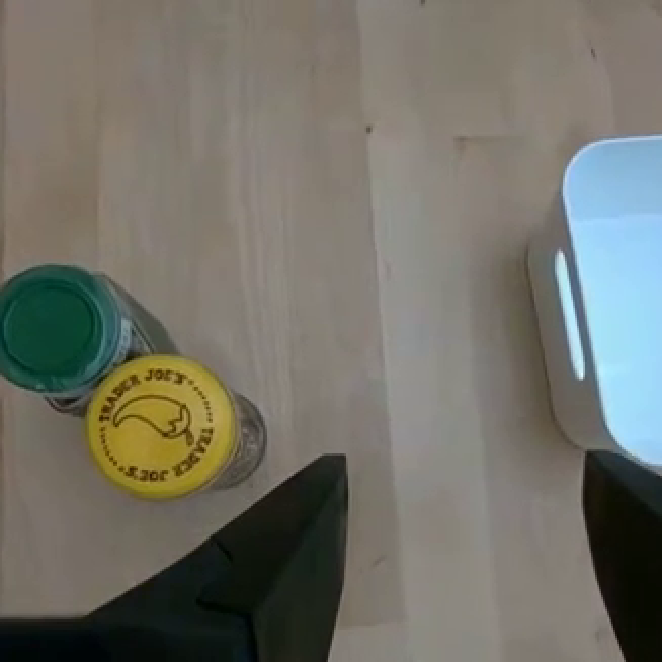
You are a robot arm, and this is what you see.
<question>Which way, left or right, would the yellow-lidded jar at pixel (171,428) travel in the picture if someone kicked it straight at the green-lidded jar at pixel (53,331)? Answer in JSON.</question>
<answer>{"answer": "left"}</answer>
<question>If the arm is centered on the yellow-lidded jar at pixel (171,428) and needs to be centered on the green-lidded jar at pixel (53,331), does it move right or left in the camera view? Answer in JSON.</question>
<answer>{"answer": "left"}</answer>
